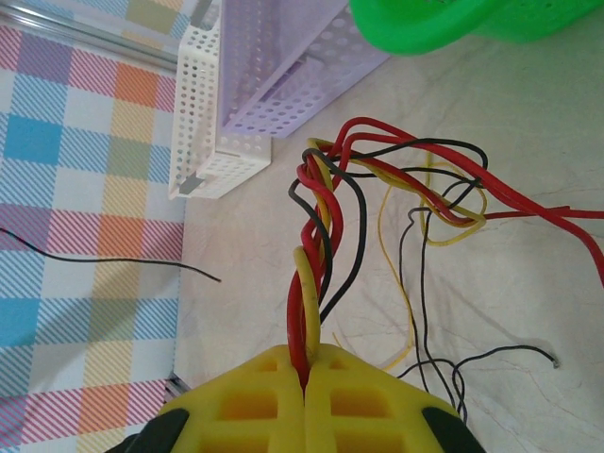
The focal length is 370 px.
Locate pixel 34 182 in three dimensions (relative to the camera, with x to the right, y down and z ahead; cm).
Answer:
(-51.5, -8.9, 71.9)

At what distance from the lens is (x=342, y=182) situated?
358 millimetres

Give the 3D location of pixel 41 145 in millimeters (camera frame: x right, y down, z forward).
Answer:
(-511, -164, 732)

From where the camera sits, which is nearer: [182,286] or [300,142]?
[300,142]

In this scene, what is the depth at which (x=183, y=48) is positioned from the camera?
2.139ft

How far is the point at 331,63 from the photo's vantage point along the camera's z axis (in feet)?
1.033

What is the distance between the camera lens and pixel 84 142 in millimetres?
775

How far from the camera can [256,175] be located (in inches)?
20.63

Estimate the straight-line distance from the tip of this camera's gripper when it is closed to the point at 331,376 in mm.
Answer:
20

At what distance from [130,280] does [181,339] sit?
0.574ft

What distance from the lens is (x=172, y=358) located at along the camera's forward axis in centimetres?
82.5

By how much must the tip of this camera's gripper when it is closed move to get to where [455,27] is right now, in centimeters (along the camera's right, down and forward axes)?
(6.5, -11.9, 6.2)

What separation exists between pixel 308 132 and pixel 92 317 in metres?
0.613

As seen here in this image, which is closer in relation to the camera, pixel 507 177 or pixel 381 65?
pixel 507 177

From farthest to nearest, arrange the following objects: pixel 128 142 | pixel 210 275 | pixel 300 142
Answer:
1. pixel 128 142
2. pixel 210 275
3. pixel 300 142

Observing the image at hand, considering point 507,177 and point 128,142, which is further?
point 128,142

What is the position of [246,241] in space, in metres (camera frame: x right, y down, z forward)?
(-0.072, 0.019, 0.527)

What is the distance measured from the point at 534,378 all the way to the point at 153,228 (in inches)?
30.82

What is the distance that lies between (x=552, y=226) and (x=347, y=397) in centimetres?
18.5

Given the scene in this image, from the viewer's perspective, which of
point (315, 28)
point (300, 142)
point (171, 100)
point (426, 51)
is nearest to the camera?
point (426, 51)

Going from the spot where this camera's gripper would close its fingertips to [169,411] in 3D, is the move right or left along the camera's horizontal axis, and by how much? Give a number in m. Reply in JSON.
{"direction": "left", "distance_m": 0.024}

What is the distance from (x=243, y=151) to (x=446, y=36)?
32.8cm

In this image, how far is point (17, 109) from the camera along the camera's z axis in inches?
28.22

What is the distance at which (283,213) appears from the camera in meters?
0.448

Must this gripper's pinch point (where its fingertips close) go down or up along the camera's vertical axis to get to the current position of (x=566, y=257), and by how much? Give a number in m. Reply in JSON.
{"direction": "up", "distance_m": 0.020}

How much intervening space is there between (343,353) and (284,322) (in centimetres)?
34.5

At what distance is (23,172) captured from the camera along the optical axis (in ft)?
2.331
